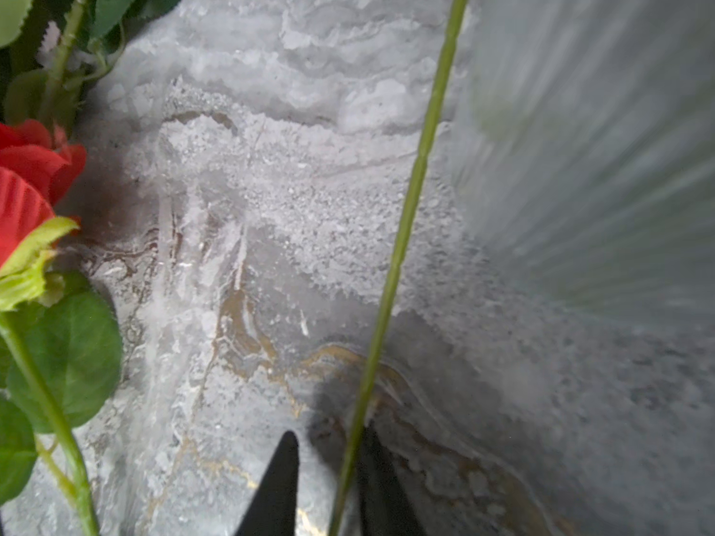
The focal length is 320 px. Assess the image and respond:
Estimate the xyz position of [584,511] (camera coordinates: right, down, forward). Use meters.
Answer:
(0.056, 0.057, 0.086)

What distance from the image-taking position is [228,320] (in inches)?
4.49

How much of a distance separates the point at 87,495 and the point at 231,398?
58 millimetres

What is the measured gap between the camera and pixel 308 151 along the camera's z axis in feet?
0.372

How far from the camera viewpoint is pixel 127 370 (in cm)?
12.3

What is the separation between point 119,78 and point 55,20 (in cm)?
2.8

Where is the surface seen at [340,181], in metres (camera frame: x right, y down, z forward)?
(-0.007, -0.028, 0.110)

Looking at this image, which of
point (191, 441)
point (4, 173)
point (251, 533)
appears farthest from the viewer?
point (191, 441)

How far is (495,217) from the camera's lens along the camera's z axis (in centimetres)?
9.8

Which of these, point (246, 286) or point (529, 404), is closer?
point (529, 404)

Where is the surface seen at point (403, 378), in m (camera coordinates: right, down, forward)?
(0.013, 0.031, 0.099)

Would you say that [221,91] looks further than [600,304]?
Yes

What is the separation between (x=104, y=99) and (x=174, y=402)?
13.4cm

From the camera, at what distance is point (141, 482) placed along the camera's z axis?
0.116 meters

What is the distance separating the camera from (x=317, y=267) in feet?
0.356

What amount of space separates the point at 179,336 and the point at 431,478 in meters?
0.098

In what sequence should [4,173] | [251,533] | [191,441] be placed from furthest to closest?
[191,441]
[4,173]
[251,533]

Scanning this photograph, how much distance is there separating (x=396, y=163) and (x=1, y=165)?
0.122 metres

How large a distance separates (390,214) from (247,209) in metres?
0.053

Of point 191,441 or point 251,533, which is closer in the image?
point 251,533

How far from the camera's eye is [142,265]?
12.6cm

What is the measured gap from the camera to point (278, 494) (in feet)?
0.221

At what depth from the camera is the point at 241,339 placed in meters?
0.112
